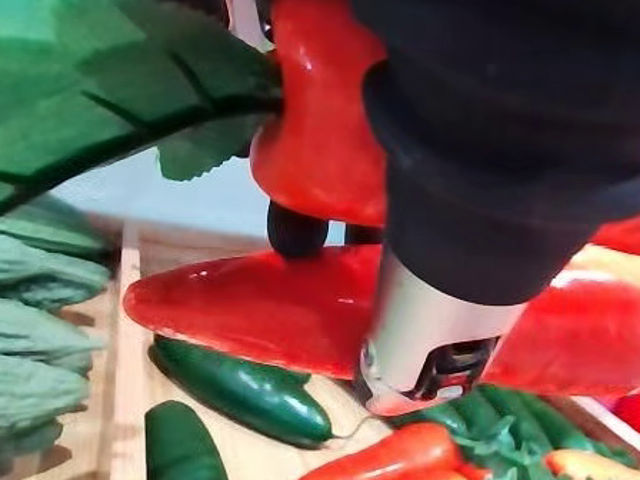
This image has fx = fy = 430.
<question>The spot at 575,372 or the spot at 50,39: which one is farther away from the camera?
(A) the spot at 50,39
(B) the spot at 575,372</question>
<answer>B</answer>
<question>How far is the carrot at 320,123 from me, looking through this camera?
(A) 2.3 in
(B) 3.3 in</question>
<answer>B</answer>
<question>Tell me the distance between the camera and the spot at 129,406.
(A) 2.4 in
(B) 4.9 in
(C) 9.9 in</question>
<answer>C</answer>
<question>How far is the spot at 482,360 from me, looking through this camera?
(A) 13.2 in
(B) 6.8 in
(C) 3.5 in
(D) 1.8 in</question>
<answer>C</answer>
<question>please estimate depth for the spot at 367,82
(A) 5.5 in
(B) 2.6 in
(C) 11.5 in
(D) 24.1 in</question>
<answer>B</answer>
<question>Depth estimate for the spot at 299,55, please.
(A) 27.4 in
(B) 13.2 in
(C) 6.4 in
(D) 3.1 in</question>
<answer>D</answer>
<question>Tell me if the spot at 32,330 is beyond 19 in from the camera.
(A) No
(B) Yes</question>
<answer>A</answer>
